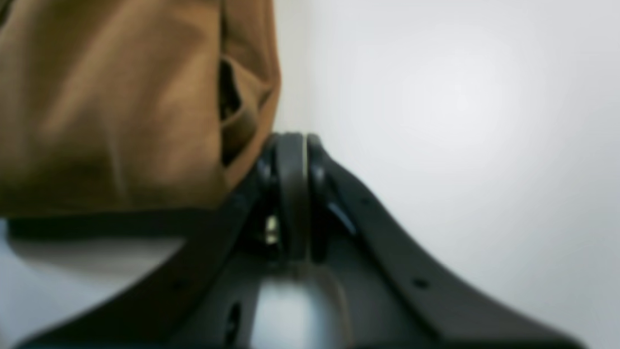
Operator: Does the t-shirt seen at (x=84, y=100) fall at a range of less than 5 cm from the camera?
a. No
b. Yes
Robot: a.
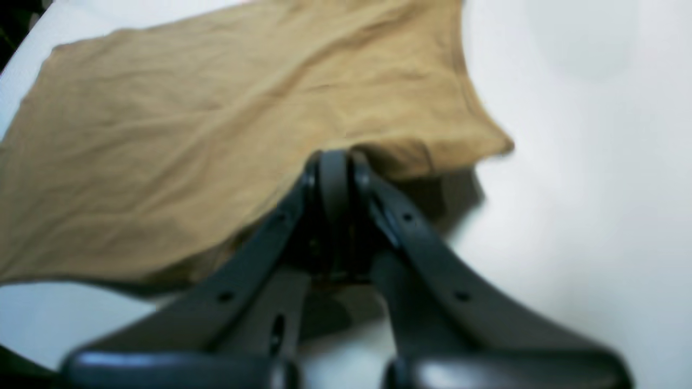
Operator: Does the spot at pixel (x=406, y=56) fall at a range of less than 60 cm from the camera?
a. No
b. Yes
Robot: b.
